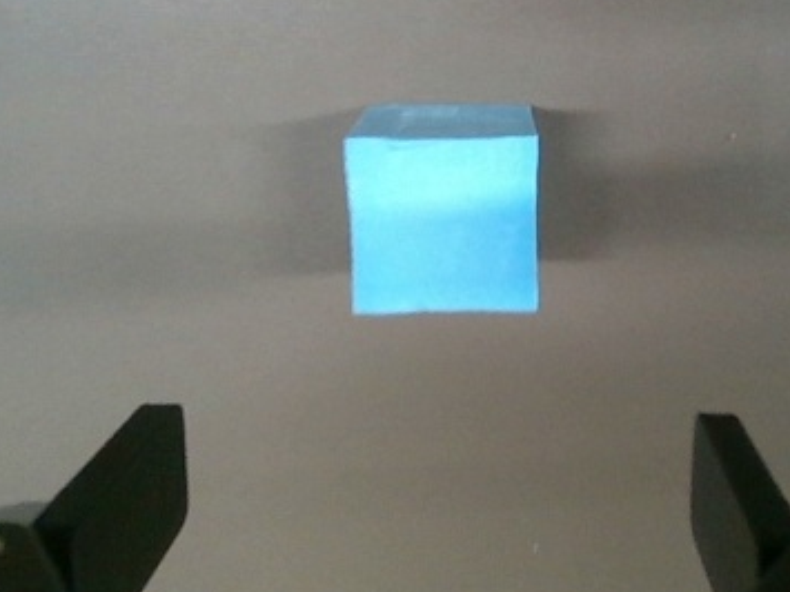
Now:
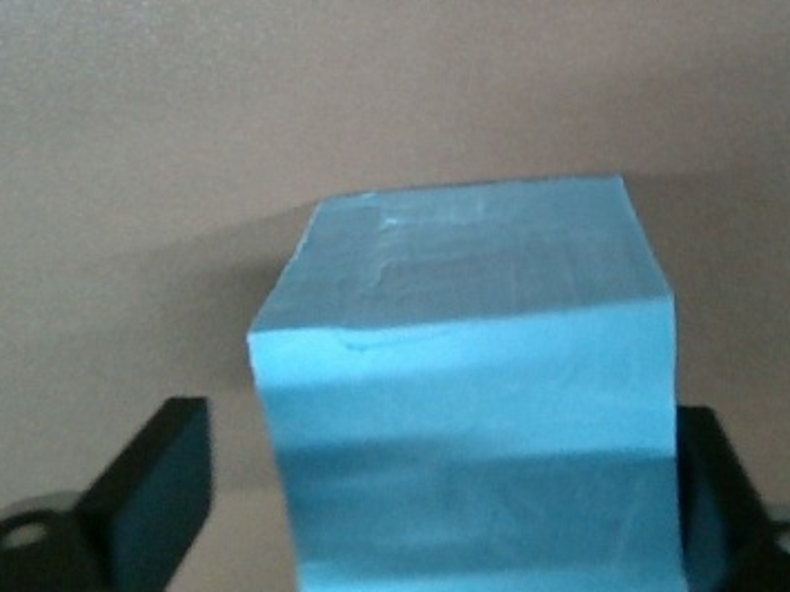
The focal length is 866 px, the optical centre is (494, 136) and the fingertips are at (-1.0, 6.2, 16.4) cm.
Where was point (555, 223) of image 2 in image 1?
[492, 119]
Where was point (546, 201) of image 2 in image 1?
[488, 111]
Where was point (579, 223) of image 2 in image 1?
[504, 119]
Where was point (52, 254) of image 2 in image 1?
[205, 124]
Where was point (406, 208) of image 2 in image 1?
[415, 109]
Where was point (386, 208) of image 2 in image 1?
[404, 109]
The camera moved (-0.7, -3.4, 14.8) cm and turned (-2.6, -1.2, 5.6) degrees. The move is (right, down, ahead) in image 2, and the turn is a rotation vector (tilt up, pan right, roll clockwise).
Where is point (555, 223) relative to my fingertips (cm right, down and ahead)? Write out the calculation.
Same point in image 1: (492, 119)
Lens distortion: small
Without the rotation = (492, 119) rotated by (2.6, 1.2, -5.6) degrees = (507, 79)
Parallax in y = 79 - 223 = -144 px
Pixels from centre = 79 - 136 = -57 px
Depth = (focal length * move down - pixels from centre * move ahead) / parallax = (866 * (-3.4) - (-57) * 14.8) / (-144) = (-2944.4 - (-843.6)) / (-144) = -2100.8 / (-144) = 14.6 cm
Right of the camera = (x - centre x) * depth / focal length = (555 - 494) * 14.6 / 866 = 1.0 cm
Down from the camera = (y - centre y) * depth / focal length = (223 - 136) * 14.6 / 866 = 1.5 cm
From the fingertips = (right, down, depth) - fingertips = (1.0, 1.5, 14.6) - (-1.0, 6.2, 16.4) = (2.0, -4.7, -1.8) cm
Between the fingers? no
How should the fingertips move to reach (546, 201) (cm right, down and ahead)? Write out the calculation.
Same point in image 1: (488, 111)
Lens distortion: small
Without the rotation = (488, 111) rotated by (2.6, 1.2, -5.6) degrees = (502, 71)
Parallax in y = 71 - 201 = -130 px
Pixels from centre = 71 - 136 = -65 px
Depth = (focal length * move down - pixels from centre * move ahead) / parallax = (866 * (-3.4) - (-65) * 14.8) / (-130) = (-2944.4 - (-962)) / (-130) = -1982.4 / (-130) = 15.2 cm
Right of the camera = (x - centre x) * depth / focal length = (546 - 494) * 15.2 / 866 = 0.9 cm
Down from the camera = (y - centre y) * depth / focal length = (201 - 136) * 15.2 / 866 = 1.1 cm
From the fingertips = (right, down, depth) - fingertips = (0.9, 1.1, 15.2) - (-1.0, 6.2, 16.4) = (1.9, -5.1, -1.2) cm
Between the fingers? no
